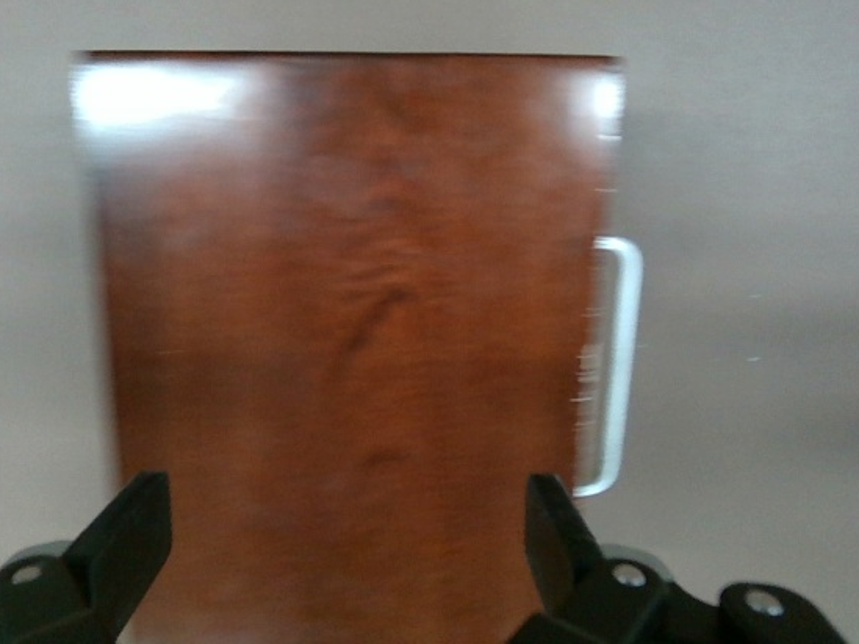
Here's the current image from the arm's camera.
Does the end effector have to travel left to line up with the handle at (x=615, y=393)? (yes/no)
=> No.
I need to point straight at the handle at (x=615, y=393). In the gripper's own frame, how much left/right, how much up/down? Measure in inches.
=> 8.4 right, 2.9 down
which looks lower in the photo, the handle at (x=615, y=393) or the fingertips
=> The fingertips.
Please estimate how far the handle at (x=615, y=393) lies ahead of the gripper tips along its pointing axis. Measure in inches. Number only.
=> 14.3
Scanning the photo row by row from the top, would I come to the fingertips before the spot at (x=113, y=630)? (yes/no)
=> Yes.
